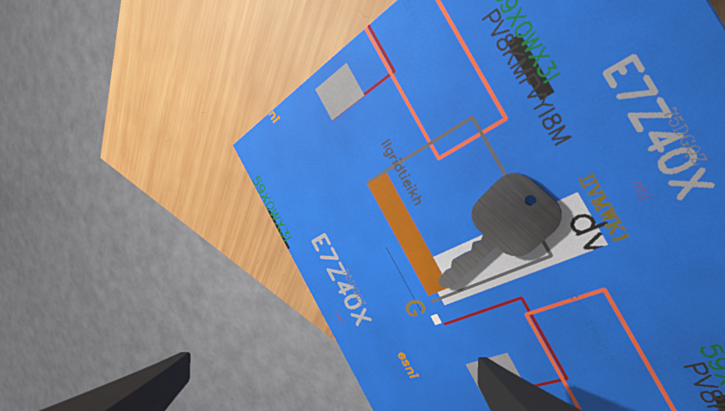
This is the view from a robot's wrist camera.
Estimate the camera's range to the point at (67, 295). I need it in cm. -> The range from the camera to the point at (67, 295) is 205.6 centimetres.
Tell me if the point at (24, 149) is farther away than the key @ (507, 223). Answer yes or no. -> Yes.
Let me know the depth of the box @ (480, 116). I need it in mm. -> From where the picture was taken, the box @ (480, 116) is about 150 millimetres away.
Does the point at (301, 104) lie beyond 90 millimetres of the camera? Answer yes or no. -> Yes.
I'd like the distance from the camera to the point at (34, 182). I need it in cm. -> The point at (34, 182) sits 198.2 centimetres from the camera.
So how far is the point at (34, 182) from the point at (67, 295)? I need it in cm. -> Taking depth into account, the point at (34, 182) and the point at (67, 295) are 59.5 centimetres apart.
